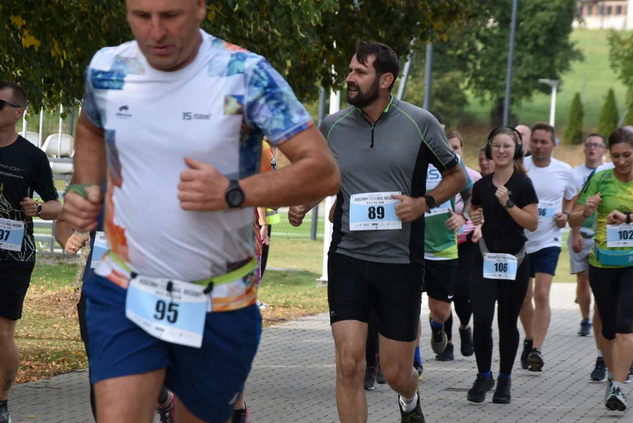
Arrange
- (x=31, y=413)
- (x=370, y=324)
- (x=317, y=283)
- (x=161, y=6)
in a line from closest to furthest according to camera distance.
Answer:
(x=161, y=6), (x=31, y=413), (x=370, y=324), (x=317, y=283)

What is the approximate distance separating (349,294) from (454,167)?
3.20ft

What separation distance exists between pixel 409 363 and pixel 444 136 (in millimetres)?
1228

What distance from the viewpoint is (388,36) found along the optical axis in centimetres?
2122

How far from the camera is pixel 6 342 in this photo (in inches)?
445

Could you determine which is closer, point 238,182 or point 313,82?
point 238,182

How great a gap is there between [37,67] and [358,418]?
6.07 metres

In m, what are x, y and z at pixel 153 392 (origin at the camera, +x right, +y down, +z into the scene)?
(-0.49, 0.55, 5.67)

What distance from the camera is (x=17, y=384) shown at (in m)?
14.1

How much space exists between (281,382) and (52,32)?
142 inches

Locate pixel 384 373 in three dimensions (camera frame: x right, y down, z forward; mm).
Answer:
(359, 854, 9897)

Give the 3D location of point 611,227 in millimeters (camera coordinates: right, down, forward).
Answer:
(2078, 115, 13182)

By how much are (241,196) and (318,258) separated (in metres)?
32.5

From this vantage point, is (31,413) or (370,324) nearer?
(31,413)

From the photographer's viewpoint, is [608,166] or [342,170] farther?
[608,166]

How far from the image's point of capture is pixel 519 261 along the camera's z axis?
13.7 m

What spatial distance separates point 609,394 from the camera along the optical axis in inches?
508

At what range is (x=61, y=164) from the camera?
3131cm

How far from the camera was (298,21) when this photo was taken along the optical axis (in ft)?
53.1

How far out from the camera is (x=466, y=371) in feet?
53.8

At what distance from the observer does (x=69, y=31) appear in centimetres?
1310

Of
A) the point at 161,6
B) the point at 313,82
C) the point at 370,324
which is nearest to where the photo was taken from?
the point at 161,6

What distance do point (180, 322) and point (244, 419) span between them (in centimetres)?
552
